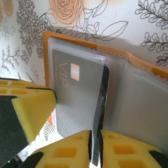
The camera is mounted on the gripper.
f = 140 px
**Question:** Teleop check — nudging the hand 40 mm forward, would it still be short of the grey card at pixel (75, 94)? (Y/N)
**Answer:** N

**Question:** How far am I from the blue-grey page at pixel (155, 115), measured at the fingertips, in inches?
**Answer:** About 1.7 in from the blue-grey page at pixel (155, 115).

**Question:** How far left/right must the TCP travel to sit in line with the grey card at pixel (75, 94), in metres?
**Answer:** 0.015 m to the left, more or less.

